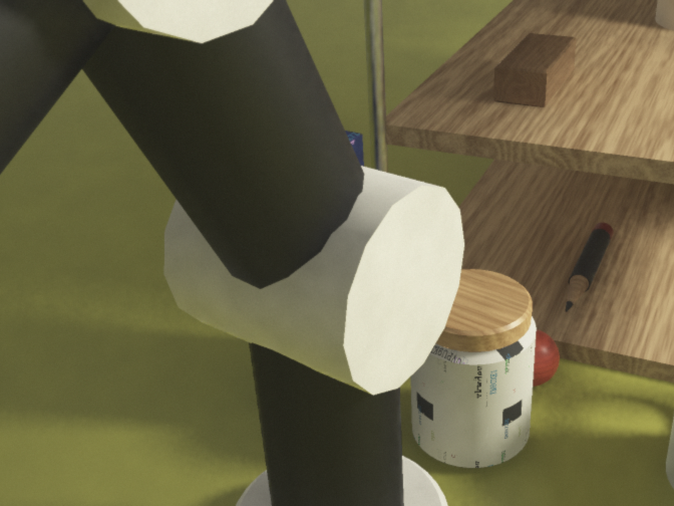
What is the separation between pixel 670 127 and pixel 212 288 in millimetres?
353

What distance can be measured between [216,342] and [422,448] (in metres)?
0.201

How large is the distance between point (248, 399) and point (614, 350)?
26.0 centimetres

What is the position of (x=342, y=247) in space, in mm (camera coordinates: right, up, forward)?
(2, 2, 338)

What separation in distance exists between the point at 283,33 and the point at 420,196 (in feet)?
0.320

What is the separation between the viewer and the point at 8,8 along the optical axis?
20.8 cm

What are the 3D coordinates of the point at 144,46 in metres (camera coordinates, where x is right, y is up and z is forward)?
(-0.056, 0.060, 0.260)

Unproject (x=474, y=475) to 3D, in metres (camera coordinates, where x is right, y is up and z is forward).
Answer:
(0.085, -0.138, 0.544)

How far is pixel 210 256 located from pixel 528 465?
279 millimetres

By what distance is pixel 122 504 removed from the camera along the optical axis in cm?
54.5

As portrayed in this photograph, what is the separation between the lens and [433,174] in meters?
0.916

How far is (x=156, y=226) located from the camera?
0.854 m

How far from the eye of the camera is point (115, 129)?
107.6 centimetres

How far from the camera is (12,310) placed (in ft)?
2.433

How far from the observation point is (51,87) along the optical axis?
230mm

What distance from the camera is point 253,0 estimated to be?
0.250 metres

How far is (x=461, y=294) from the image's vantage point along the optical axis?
20.78 inches

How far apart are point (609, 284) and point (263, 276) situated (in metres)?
0.418
